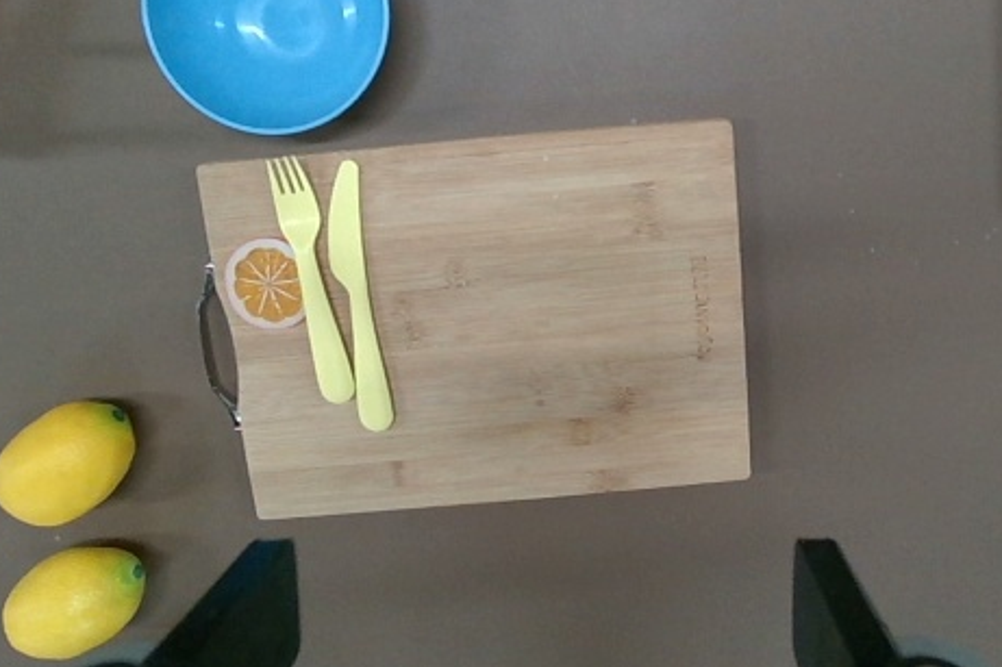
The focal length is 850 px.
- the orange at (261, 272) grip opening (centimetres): 5
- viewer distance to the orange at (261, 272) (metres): 0.52
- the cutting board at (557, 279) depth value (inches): 21
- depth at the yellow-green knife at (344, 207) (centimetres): 52
